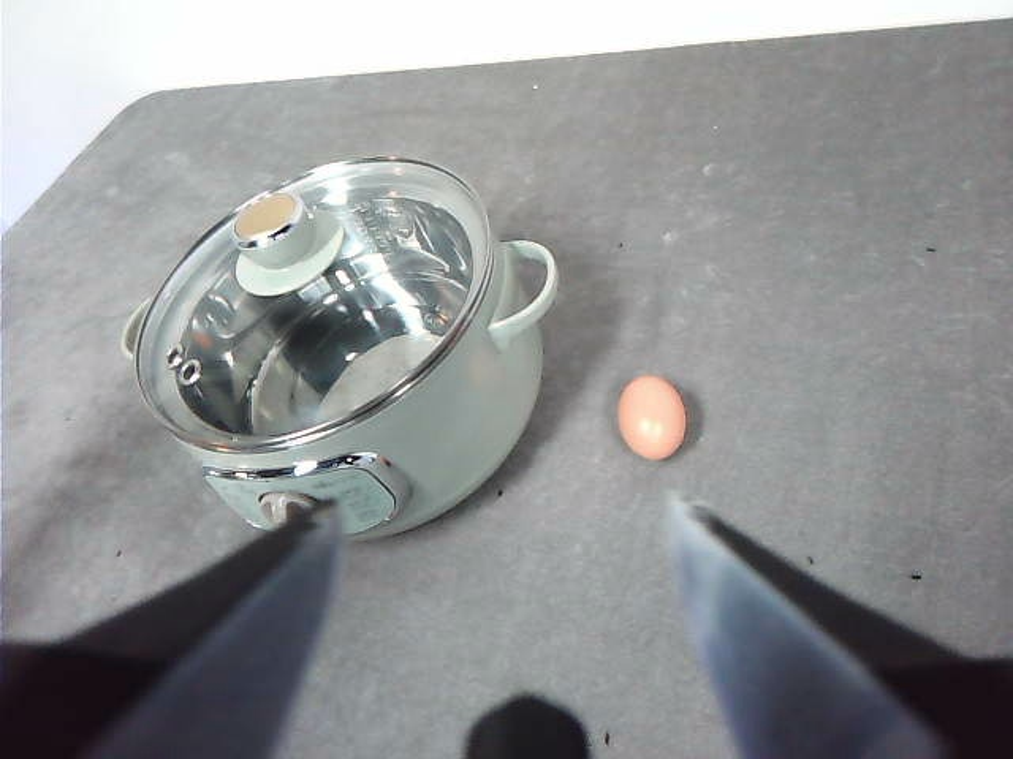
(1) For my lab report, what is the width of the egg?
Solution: About 4.5 cm.
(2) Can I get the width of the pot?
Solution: Around 26.5 cm, I'd say.
